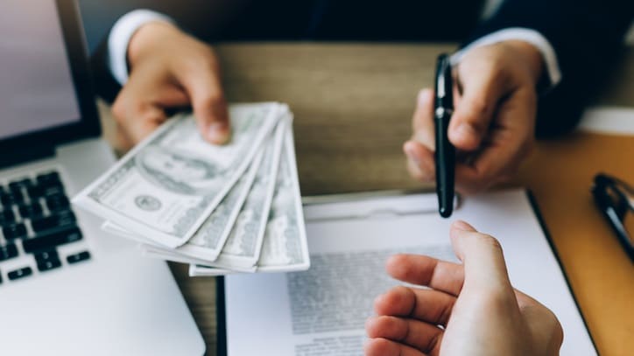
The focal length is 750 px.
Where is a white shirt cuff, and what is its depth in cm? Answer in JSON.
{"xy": [520, 37], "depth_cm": 69.4}
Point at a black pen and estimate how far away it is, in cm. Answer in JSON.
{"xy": [442, 137], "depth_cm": 57.8}
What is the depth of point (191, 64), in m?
0.64
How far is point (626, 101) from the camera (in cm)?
69.8
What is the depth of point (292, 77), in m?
0.74
